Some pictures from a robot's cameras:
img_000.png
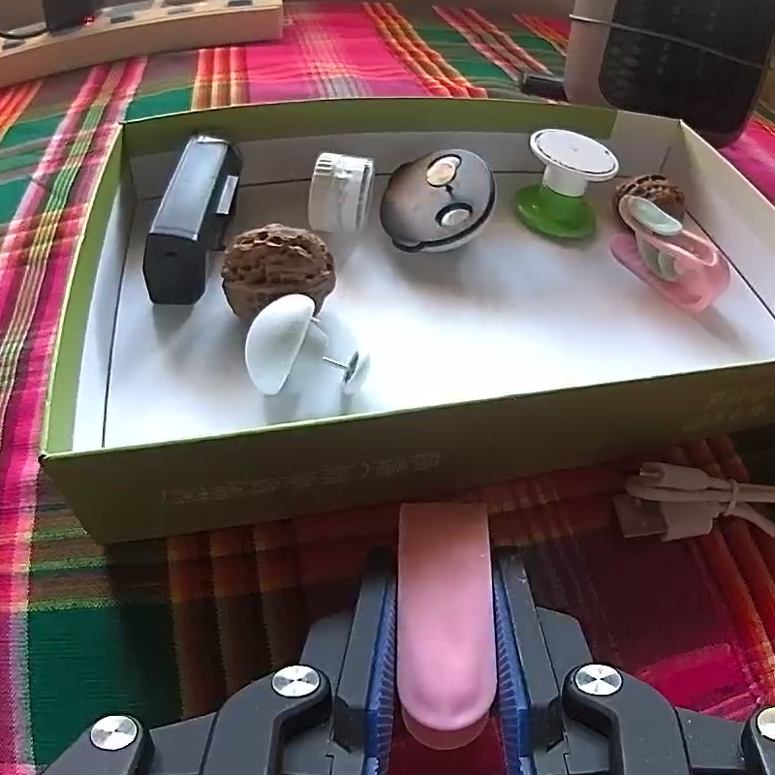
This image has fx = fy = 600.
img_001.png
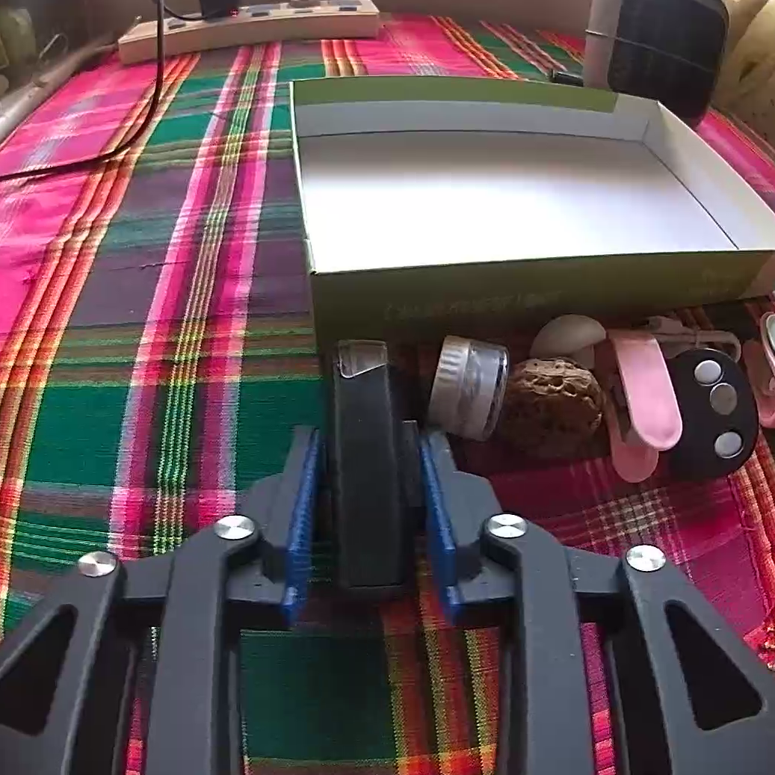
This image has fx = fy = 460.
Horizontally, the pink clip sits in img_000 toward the right.
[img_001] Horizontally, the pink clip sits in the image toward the right.
